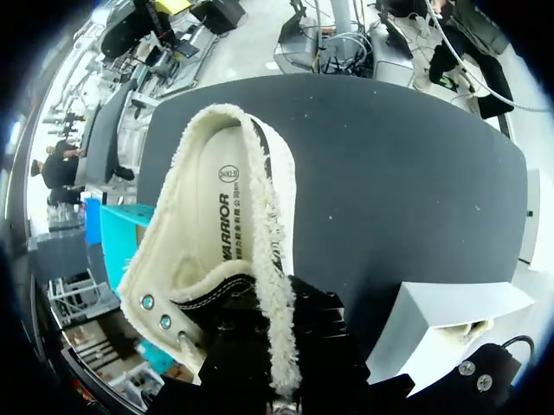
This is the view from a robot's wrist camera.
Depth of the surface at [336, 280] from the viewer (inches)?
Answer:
12.0 inches
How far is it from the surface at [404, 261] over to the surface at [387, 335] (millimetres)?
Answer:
151 millimetres
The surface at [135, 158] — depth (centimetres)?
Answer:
152.4 centimetres
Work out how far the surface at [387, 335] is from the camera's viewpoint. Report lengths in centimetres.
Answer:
24.8 centimetres
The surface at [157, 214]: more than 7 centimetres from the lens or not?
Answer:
yes
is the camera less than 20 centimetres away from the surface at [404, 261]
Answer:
no
